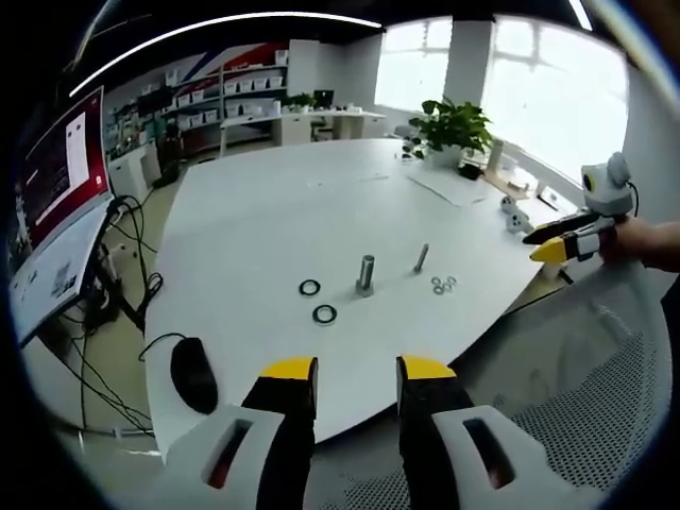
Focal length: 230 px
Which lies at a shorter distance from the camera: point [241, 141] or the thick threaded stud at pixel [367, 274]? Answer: The thick threaded stud at pixel [367, 274]
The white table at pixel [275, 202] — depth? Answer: 57.0 cm
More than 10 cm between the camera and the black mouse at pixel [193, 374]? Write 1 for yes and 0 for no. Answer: 1
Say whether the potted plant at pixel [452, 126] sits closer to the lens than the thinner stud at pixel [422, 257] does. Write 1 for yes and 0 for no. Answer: 0
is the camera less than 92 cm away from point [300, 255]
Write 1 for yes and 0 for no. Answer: 1
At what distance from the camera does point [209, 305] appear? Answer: 31.3 cm
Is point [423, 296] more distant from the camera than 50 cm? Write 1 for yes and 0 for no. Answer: 0
